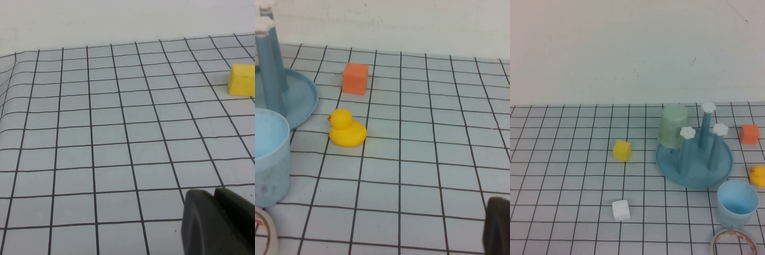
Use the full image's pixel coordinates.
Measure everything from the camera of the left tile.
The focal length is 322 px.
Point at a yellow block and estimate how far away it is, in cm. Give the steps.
Position in the image: (240, 79)
Edges: (241, 63), (241, 95)
Size in the image = 95 - 63 = 32 px
Actual size: about 5.3 cm
Depth = focal length * actual size / size in the image = 322 * 5.3 / 32 = 53.3 cm
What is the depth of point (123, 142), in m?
0.466
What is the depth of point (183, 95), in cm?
54.9
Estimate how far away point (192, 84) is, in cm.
57.4
